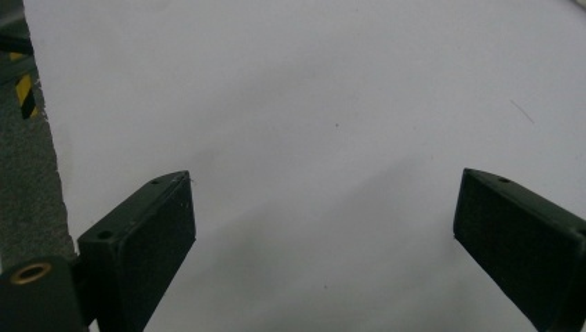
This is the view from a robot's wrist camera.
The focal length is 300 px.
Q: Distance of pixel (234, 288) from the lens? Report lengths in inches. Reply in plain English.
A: The distance between the lens and pixel (234, 288) is 4.7 in.
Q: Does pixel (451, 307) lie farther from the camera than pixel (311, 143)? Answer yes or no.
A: No
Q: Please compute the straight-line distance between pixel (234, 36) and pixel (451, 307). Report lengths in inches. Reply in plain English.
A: A straight line from pixel (234, 36) to pixel (451, 307) would be 6.4 in long.
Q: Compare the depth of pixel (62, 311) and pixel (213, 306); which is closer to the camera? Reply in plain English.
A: Of pixel (213, 306) and pixel (62, 311), the one nearer the lens is pixel (62, 311).
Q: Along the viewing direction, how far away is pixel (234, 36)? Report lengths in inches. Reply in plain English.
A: Seen from the camera, pixel (234, 36) lies at a depth of 6.5 in.
